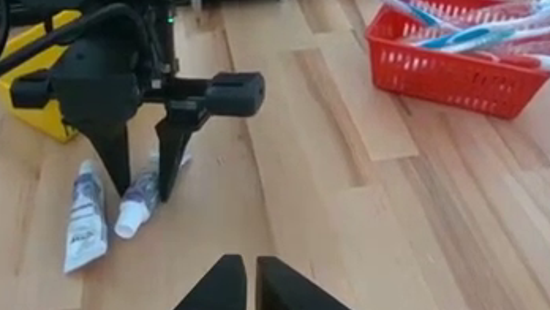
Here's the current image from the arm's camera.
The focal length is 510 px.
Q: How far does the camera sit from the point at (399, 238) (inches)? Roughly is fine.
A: 15
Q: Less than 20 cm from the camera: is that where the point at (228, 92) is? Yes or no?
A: No
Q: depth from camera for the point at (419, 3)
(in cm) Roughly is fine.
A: 51
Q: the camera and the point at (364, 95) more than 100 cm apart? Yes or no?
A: No
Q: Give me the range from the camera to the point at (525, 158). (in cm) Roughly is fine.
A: 44
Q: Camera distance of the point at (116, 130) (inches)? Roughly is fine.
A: 14
